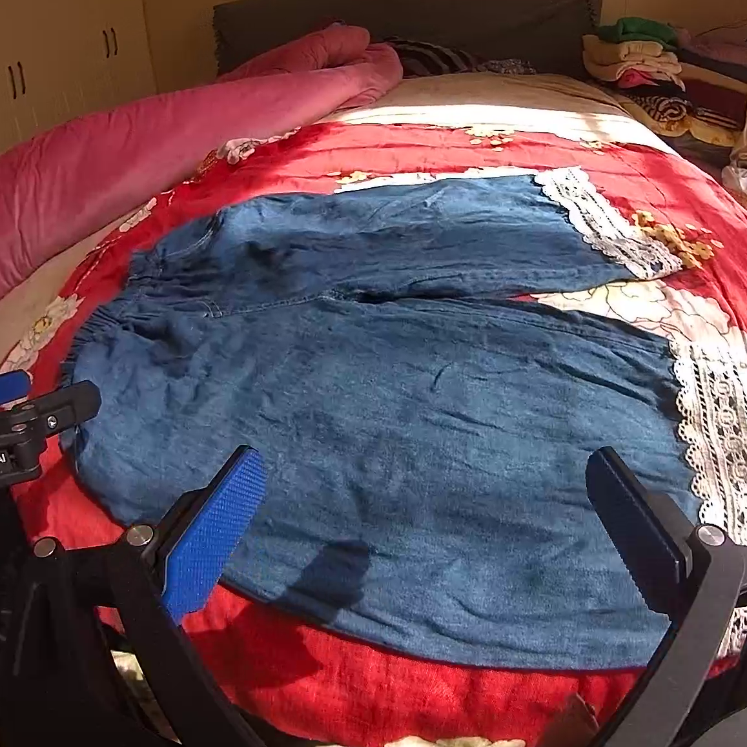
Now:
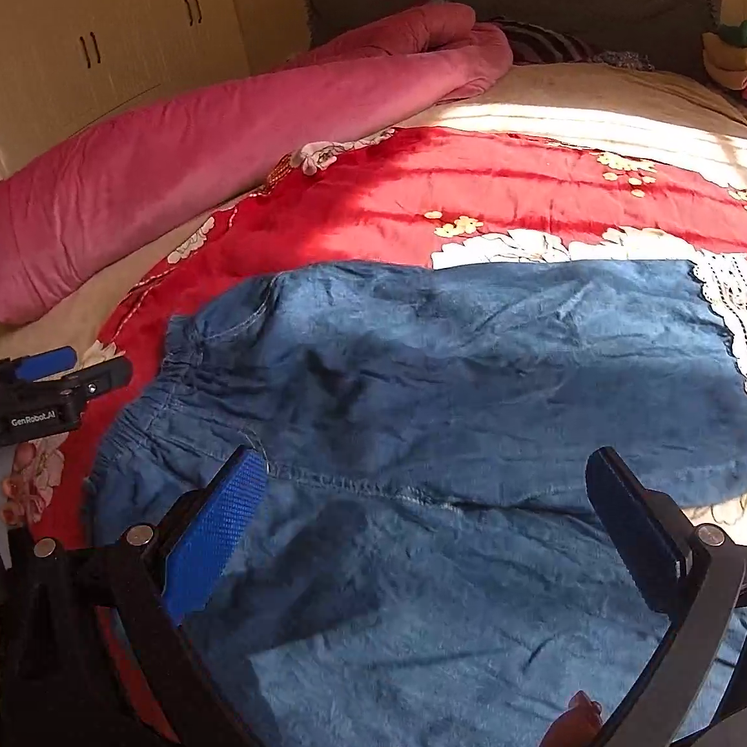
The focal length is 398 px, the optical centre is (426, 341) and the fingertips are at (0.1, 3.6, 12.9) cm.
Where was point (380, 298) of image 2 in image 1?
[298, 214]
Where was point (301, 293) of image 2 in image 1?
[240, 214]
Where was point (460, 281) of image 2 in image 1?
[354, 196]
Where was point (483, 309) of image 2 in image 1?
[372, 206]
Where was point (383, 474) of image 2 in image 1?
[308, 290]
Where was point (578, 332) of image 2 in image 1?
[440, 212]
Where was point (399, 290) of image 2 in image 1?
[312, 206]
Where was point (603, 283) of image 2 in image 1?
[458, 186]
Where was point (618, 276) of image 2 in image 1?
[470, 183]
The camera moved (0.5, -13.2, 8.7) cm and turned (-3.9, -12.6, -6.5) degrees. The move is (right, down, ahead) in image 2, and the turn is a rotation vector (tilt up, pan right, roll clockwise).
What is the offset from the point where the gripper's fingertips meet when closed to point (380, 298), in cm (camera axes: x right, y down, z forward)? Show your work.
In image 1: (298, 214)
Lens distortion: too large to triangulate
Estimated depth ≈ 29.5 cm
Right of the camera = (x - centre x) * depth / focal length = (380 - 426) * 29.5 / 398 = -3.4 cm
Down from the camera = (y - centre y) * depth / focal length = (298 - 341) * 29.5 / 398 = -3.2 cm
From the fingertips = (right, down, depth) - fingertips = (-3.4, -3.2, 29.5) - (0.1, 3.6, 12.9) = (-3.5, -6.8, 16.6) cm
Between the fingers? no
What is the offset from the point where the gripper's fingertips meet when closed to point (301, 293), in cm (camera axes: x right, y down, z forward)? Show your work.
In image 1: (240, 214)
Lens distortion: too large to triangulate
Estimated depth ≈ 28.6 cm
Right of the camera ≈ -9.4 cm
Down from the camera ≈ -3.6 cm
From the fingertips = (right, down, depth) - fingertips = (-9.4, -3.6, 28.6) - (0.1, 3.6, 12.9) = (-9.5, -7.2, 15.7) cm
Between the fingers? no
